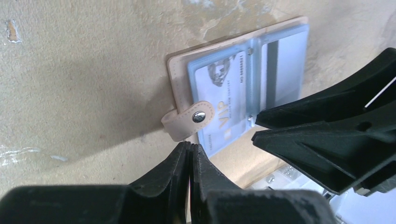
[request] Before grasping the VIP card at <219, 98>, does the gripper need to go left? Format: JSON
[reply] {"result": false}
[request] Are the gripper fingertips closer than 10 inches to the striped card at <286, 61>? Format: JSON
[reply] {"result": true}
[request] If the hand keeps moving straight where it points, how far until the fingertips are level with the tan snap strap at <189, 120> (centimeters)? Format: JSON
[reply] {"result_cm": 1.1}
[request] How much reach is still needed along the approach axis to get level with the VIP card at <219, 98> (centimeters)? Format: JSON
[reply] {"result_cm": 4.2}
